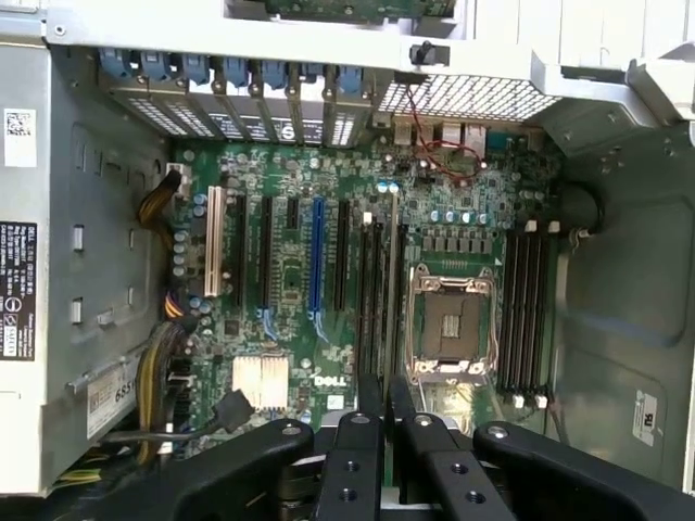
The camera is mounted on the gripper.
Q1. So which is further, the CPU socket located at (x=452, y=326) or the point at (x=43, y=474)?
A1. CPU socket located at (x=452, y=326)

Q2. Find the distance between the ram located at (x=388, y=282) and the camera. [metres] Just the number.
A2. 0.354

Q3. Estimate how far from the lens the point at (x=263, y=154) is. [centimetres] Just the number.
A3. 34.6

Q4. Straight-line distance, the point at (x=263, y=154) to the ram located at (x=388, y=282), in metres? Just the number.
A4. 0.146

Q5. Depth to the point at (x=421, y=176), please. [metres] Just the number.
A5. 0.353

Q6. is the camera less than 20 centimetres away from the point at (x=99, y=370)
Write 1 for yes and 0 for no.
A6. 0

